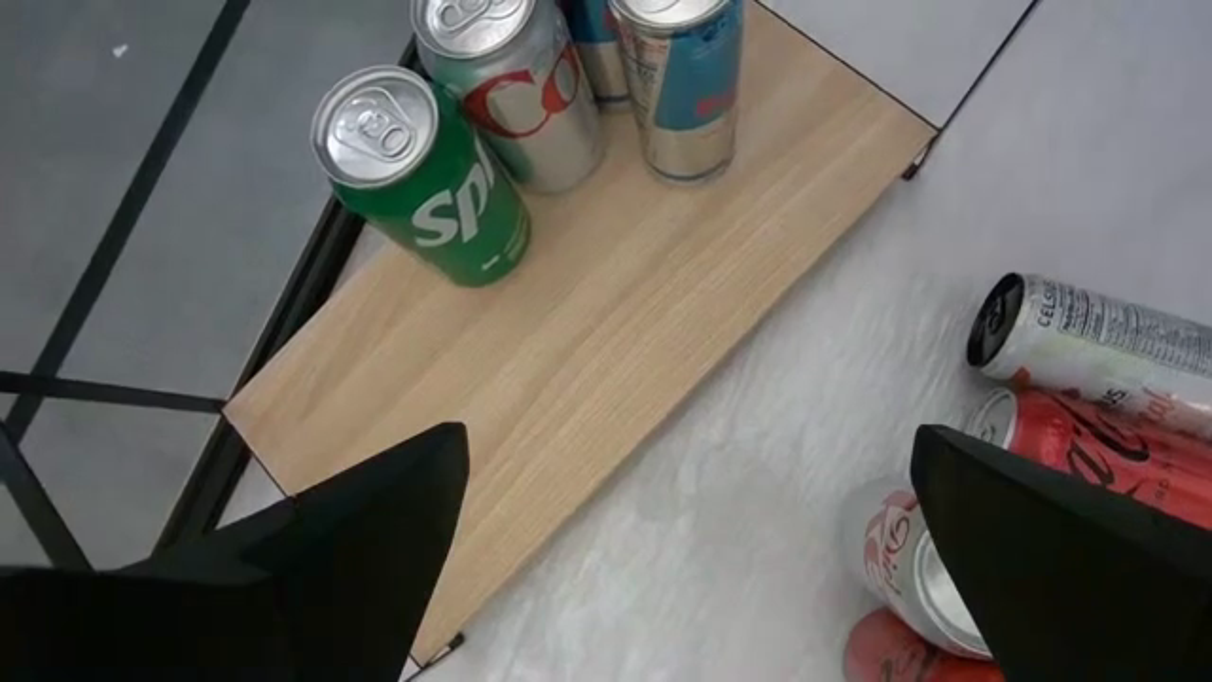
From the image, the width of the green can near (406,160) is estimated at 5.9 cm.
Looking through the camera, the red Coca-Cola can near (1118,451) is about 27.4 cm away.
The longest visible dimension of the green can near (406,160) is 12.2 cm.
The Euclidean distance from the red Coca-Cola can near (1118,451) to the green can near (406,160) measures 33.4 cm.
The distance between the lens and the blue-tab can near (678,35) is 22.3 cm.
